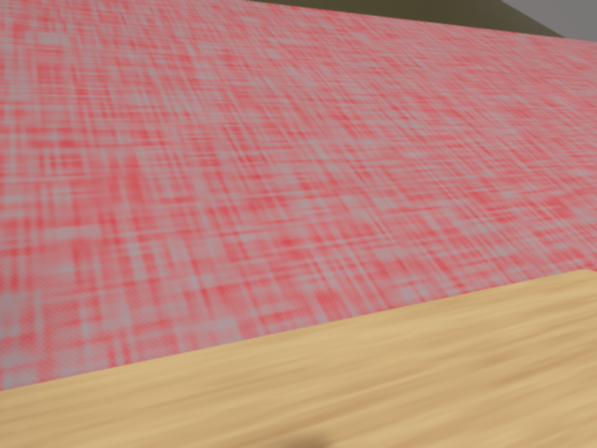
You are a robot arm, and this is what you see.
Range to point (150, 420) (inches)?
5.7 inches from the camera.

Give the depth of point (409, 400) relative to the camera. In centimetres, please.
I'd estimate 16.9 centimetres.

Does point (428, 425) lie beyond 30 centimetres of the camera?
no

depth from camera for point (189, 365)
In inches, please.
It's roughly 6.3 inches from the lens.

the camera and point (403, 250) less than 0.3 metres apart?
yes

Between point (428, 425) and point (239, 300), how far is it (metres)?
Around 0.082 metres, point to point.

